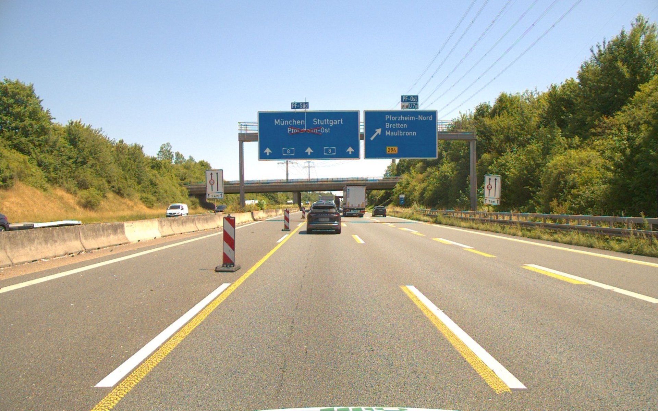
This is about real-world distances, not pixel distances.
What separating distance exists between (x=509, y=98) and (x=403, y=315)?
6270cm

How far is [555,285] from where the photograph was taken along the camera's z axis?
36.8 ft

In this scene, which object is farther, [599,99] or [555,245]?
[599,99]

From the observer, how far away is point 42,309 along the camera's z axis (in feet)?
26.2

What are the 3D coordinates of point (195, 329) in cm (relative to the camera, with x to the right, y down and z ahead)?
(-170, 148, 678)

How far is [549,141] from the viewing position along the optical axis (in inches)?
1709

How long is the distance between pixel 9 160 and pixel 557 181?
188 ft

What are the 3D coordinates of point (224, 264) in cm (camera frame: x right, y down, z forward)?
(-254, 138, 1274)

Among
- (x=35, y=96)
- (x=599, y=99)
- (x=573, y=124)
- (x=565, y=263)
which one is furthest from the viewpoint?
(x=35, y=96)

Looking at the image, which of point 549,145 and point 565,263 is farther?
point 549,145

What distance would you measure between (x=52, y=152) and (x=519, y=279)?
247ft

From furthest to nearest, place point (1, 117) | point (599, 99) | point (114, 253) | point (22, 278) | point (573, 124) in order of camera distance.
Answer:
point (1, 117) > point (573, 124) > point (599, 99) > point (114, 253) > point (22, 278)

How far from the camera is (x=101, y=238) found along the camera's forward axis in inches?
743

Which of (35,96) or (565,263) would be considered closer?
(565,263)

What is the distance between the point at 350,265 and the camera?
14.2m

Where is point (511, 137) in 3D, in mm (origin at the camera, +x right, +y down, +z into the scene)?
(17999, -6285, 56198)

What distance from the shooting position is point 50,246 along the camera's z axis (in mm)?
15328

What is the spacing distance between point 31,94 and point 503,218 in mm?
61213

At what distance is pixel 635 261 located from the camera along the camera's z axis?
16472 millimetres

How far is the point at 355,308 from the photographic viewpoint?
8232mm

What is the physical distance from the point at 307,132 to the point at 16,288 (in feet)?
135

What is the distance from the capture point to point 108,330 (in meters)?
6.70

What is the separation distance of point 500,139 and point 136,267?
161 feet
